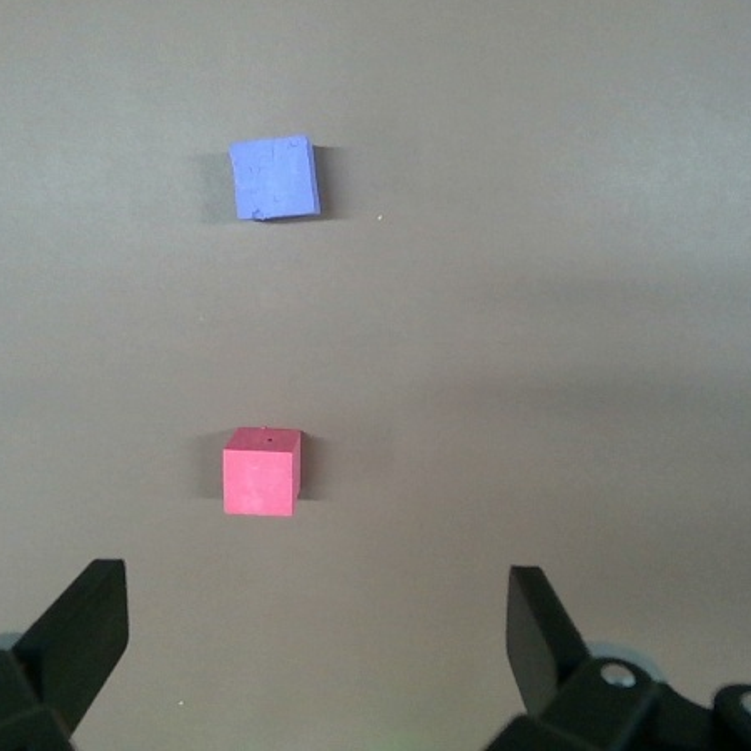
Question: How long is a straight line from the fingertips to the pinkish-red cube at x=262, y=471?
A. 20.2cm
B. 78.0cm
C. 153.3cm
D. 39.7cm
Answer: D.

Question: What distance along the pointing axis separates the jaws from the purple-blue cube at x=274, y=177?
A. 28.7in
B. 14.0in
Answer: B.

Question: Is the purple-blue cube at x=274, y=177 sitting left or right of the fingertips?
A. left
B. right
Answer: A.

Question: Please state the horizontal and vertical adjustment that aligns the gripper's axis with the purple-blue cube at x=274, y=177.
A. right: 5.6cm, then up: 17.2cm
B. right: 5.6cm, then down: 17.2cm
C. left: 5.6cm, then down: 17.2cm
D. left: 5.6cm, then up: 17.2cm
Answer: D.

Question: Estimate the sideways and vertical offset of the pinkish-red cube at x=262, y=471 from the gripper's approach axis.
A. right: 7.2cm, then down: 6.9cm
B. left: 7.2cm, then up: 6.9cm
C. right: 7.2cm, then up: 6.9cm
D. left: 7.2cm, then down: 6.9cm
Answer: D.

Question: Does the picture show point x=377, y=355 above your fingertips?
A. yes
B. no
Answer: A.

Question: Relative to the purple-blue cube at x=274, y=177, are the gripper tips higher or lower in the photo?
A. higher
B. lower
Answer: B.

